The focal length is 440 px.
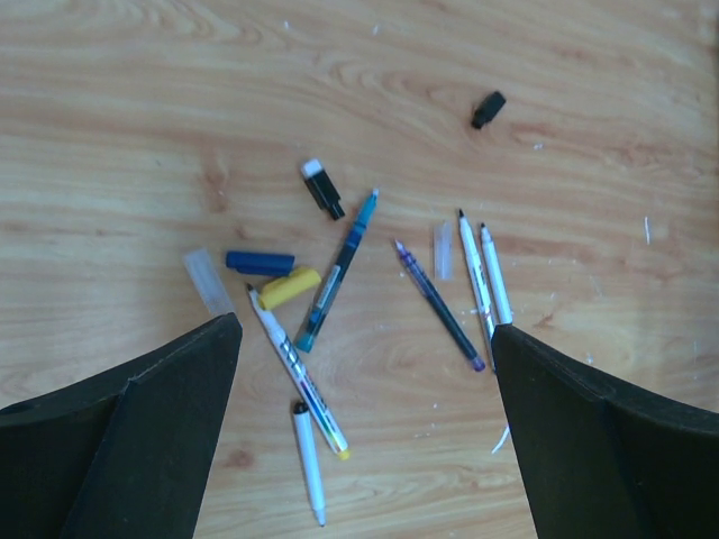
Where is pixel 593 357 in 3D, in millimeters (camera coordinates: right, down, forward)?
(208, 77, 398)

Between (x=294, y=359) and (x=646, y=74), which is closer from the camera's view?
(x=294, y=359)

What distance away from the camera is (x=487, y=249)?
1.118 ft

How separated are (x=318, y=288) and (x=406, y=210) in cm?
8.6

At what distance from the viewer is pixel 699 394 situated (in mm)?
462

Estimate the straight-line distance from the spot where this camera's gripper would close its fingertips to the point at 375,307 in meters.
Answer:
0.162

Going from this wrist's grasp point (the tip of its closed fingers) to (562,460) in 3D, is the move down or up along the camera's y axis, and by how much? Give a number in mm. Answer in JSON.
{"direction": "down", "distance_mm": 22}

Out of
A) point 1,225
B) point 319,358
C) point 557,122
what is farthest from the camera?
point 557,122

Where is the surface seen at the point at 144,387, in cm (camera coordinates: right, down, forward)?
(-4.5, 2.3, 8.8)

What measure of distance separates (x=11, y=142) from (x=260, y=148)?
129mm

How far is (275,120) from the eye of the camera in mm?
282

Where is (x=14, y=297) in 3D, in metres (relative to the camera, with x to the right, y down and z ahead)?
(-0.185, 0.012, 0.227)

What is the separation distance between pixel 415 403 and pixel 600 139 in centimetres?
29.4

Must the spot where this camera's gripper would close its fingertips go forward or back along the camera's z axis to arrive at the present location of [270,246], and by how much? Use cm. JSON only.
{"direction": "forward", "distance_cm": 13.1}

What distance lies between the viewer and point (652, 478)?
0.209 ft

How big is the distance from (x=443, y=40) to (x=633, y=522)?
1.119ft

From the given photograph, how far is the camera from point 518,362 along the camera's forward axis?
0.394 feet

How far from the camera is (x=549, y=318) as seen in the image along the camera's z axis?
1.234 feet

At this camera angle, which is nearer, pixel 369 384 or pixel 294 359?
pixel 294 359

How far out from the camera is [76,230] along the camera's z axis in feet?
0.782

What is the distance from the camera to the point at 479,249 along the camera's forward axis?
0.344 meters

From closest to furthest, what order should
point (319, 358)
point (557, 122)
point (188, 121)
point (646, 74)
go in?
1. point (188, 121)
2. point (319, 358)
3. point (557, 122)
4. point (646, 74)

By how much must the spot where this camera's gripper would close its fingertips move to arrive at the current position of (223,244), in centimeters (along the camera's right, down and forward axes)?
(-8.7, -3.7, 12.0)

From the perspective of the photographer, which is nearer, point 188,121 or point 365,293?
point 188,121

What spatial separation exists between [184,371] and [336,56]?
0.259 metres

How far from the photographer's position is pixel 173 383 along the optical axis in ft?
0.330

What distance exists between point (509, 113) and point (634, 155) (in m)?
0.155
